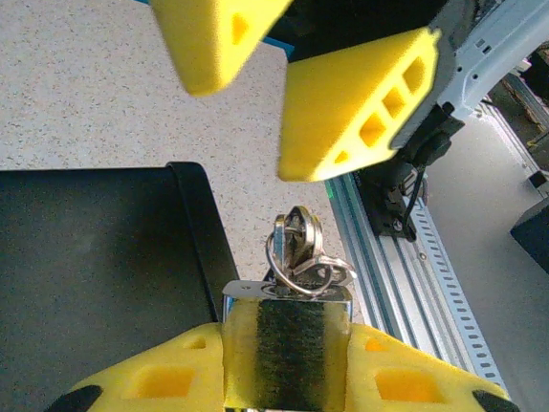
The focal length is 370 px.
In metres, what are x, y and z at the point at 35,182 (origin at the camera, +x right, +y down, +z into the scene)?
(-0.092, -0.009, 0.143)

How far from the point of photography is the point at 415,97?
123 mm

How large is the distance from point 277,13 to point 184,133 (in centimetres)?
36.8

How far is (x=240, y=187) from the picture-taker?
0.424m

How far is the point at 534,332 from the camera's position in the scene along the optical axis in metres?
0.490

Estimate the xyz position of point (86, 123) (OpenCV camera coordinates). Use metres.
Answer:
(-0.194, -0.085, 0.386)

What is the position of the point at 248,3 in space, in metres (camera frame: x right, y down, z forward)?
(-0.006, -0.043, 0.080)

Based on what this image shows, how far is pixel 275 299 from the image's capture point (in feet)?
0.263

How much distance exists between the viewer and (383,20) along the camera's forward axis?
0.427 feet

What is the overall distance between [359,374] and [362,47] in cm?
10.6

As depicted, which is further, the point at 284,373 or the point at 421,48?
the point at 421,48

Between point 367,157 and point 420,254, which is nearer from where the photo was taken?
point 367,157

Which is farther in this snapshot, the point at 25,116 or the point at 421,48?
the point at 25,116

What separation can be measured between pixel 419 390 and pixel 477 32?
1.389ft

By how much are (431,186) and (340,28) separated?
0.507 metres

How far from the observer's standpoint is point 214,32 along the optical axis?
78mm

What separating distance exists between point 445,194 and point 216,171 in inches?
15.15

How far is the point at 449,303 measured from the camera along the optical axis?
1.488 ft

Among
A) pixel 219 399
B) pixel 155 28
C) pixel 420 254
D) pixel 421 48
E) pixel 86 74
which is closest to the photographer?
pixel 219 399

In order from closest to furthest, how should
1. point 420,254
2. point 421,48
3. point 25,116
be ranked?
point 421,48, point 25,116, point 420,254

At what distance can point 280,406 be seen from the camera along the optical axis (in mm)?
80

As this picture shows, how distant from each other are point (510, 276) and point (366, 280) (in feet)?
0.894

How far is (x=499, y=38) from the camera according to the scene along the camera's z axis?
37.0 centimetres
